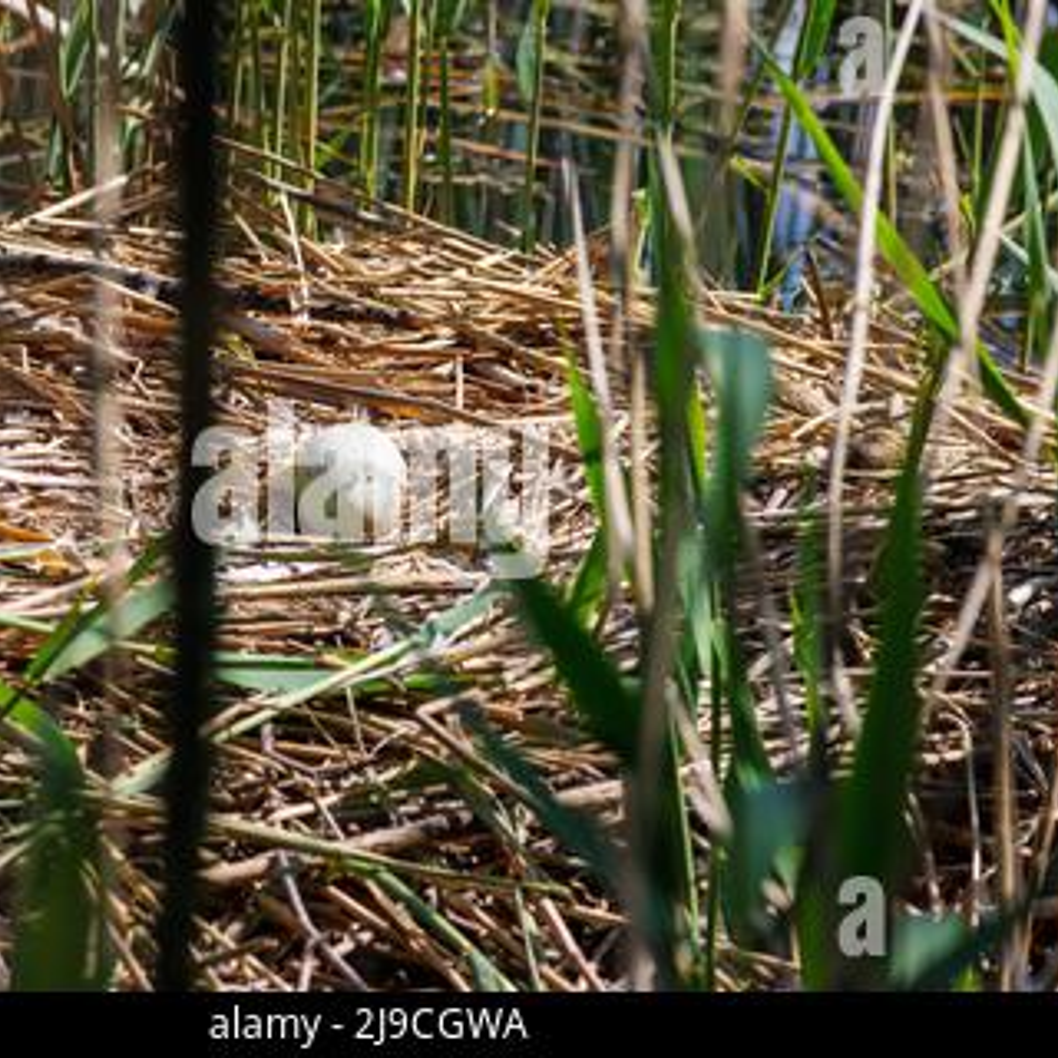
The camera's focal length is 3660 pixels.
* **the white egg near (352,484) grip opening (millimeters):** 76
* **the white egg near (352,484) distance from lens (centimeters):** 237
